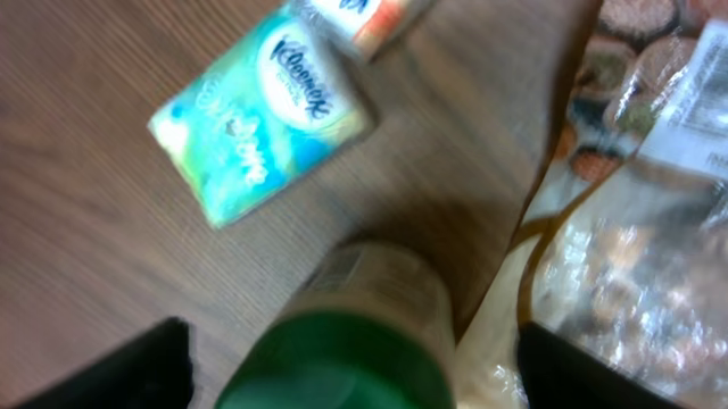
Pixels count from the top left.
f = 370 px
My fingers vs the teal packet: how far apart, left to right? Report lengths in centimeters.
left 3.2
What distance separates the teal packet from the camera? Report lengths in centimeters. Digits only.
12.9
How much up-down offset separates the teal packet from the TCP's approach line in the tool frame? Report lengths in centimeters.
up 4.6
